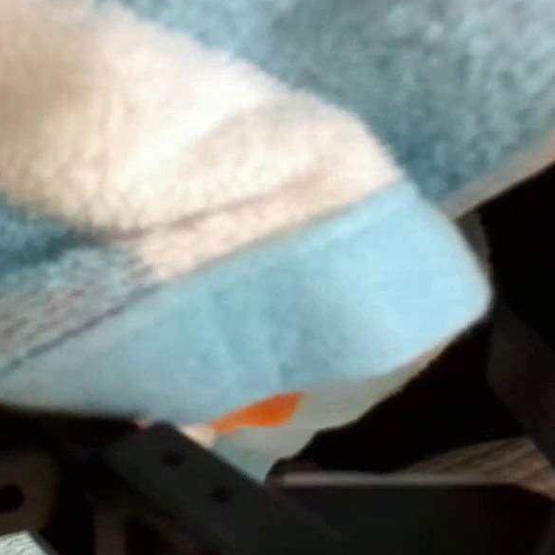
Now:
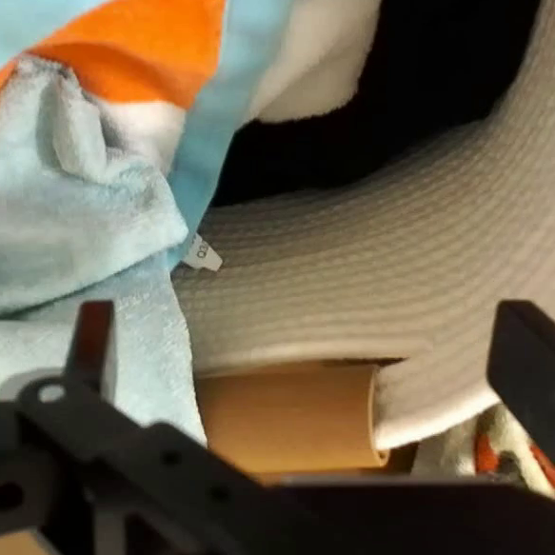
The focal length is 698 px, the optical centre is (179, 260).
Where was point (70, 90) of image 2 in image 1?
hidden
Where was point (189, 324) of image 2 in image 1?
out of view
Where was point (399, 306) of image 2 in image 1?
out of view
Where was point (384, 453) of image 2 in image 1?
out of view
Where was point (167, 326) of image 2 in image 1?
out of view
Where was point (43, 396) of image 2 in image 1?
on the gripper
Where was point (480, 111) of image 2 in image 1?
out of view
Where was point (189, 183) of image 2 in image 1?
hidden
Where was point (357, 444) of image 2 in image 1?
out of view
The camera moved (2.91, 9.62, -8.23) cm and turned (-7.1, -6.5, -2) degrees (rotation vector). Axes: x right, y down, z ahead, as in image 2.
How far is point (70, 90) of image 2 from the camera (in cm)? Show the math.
Match in image 1: hidden, so can't triangulate
Depth ≈ 28.9 cm
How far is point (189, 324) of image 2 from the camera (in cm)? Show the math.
Match in image 1: out of view, so can't triangulate
Depth ≈ 33.5 cm
